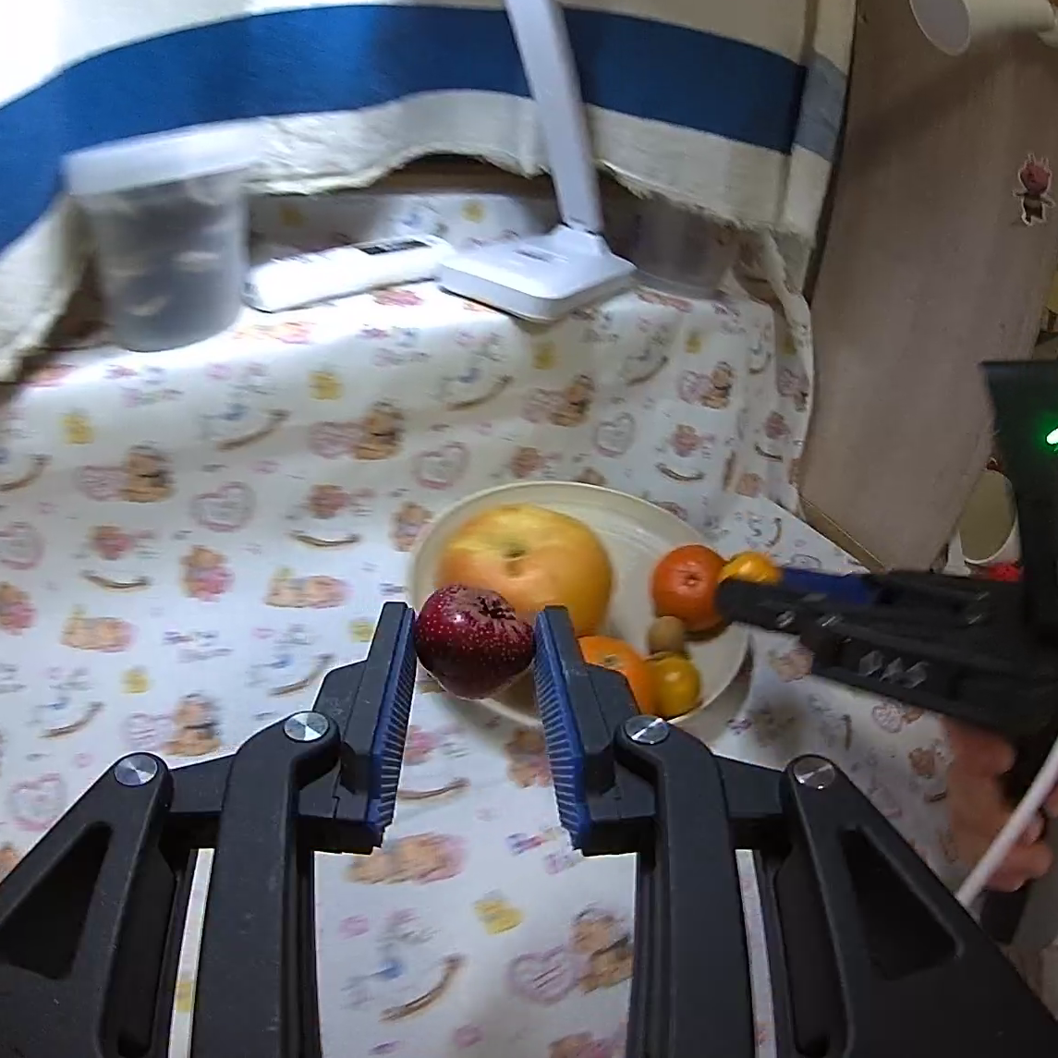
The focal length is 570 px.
will need to grip the small dark red fruit at (473,642), how wide is it
Use centimeters.
2.5 cm
If I'm looking through this camera, how far away is the small dark red fruit at (473,642)?
Options: 11.2 cm | 23.0 cm
11.2 cm
Depth reading at the plate at (638,534)?
Options: 16.0 cm | 37.0 cm | 10.5 cm | 24.3 cm
37.0 cm
What depth does the camera see the plastic tub at (160,200) at?
Options: 11.6 cm | 20.7 cm
20.7 cm
